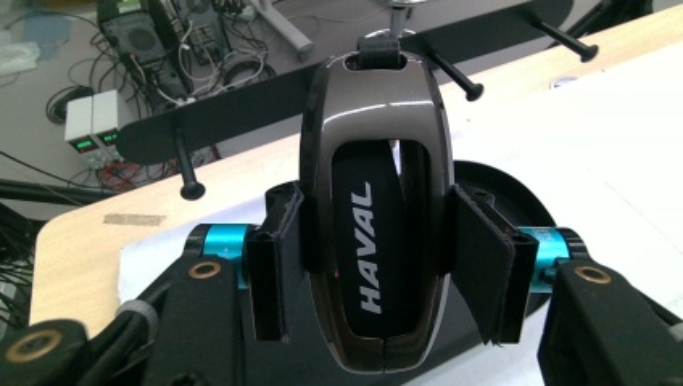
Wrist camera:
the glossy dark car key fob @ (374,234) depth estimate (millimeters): 80
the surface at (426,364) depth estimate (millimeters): 252
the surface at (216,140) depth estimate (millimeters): 169
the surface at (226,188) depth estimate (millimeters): 382
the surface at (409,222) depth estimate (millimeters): 82
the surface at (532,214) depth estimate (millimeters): 311
